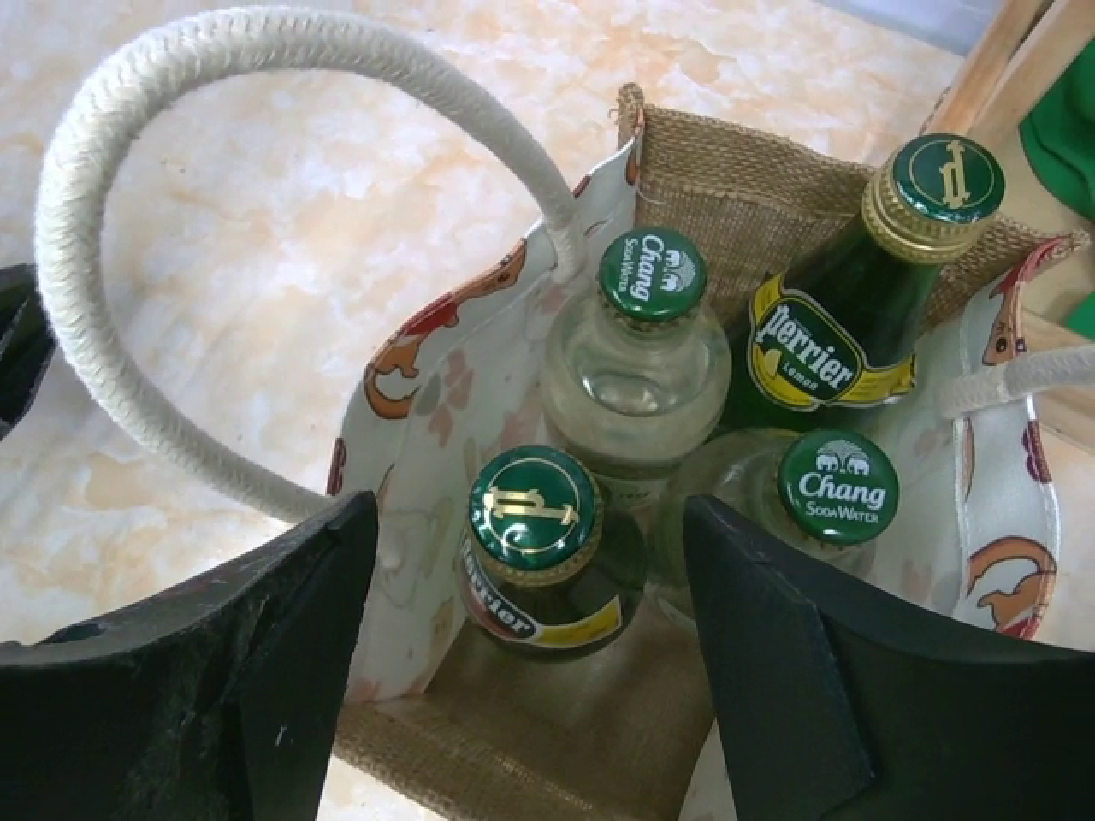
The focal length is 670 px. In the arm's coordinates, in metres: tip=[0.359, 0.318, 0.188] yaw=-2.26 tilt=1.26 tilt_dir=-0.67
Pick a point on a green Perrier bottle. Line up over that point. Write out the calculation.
Green Perrier bottle: at (823, 341)
Where the gripper would land: (530, 506)
Offset right in the image ≈ 0.085 m
Offset up in the image ≈ 0.059 m
Image right, in the arm's axes = (cos(yaw), sin(yaw)) = (cos(-2.26), sin(-2.26)) = (-0.636, -0.772)
Image up, in the arm's axes = (-sin(yaw), cos(yaw)) = (0.772, -0.636)
Move = offset right · image right + offset up · image up = 0.085 · (-0.636, -0.772) + 0.059 · (0.772, -0.636) = (-0.009, -0.103) m
New position = tip + move = (0.359, 0.318) + (-0.009, -0.103) = (0.350, 0.215) m
Distance to move = √((-0.009)² + (-0.103)²) = 0.103 m
Lined up already (within 0.02 m)? 0.103 ≥ 0.02, so no
